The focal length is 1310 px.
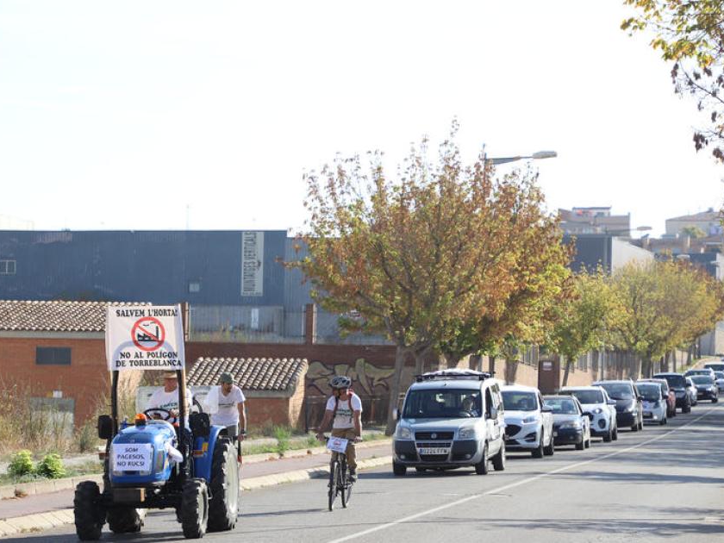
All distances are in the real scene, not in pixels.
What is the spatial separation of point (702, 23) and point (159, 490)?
8.11 meters

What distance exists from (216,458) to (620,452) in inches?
838

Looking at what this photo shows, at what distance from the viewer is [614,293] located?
6988 centimetres

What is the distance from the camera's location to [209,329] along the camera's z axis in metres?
66.8

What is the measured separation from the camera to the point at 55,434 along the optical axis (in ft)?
89.6

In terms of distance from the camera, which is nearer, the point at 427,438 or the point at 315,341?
the point at 427,438

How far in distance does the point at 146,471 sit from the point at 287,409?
28.8 metres

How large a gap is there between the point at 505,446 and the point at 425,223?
11180 millimetres

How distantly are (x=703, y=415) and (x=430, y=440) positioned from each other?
38.4 m

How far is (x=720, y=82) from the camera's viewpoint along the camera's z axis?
18296 mm

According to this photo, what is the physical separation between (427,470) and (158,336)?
44.5ft

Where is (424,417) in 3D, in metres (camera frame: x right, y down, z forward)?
(1.23, 2.88, 26.00)

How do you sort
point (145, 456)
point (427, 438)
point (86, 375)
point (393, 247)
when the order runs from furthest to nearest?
point (86, 375), point (393, 247), point (427, 438), point (145, 456)

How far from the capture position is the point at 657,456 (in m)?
32.5

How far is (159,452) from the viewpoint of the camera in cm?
1413

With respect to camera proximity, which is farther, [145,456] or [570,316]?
[570,316]

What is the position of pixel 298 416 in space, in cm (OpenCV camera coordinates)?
(-211, 483, 4365)

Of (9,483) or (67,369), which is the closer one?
(9,483)

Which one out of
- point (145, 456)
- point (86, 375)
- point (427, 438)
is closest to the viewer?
point (145, 456)

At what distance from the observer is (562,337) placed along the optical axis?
210ft

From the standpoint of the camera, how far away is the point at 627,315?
75.4 metres

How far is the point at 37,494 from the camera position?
19.0 metres

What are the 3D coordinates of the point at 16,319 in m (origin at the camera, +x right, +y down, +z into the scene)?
(-13.37, 1.85, 50.57)
